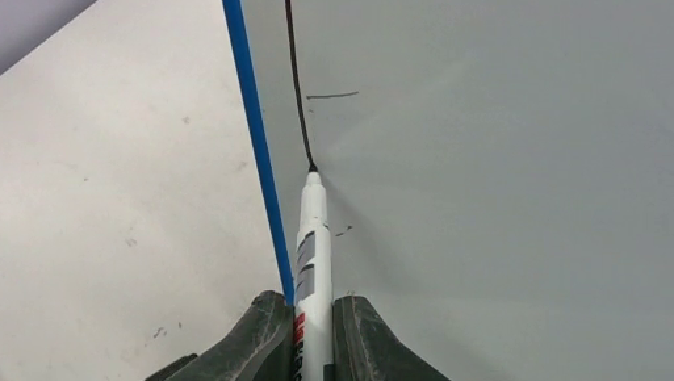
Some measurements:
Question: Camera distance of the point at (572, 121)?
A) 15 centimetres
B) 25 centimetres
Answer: A

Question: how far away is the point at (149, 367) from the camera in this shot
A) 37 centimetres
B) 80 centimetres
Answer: A

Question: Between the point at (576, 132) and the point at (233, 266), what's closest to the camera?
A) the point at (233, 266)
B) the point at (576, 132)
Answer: B

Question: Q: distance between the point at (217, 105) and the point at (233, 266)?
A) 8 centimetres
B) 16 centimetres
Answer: B

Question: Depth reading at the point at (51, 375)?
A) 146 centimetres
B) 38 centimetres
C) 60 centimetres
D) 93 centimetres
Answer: B

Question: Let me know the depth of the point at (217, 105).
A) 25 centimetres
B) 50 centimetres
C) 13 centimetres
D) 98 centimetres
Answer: B

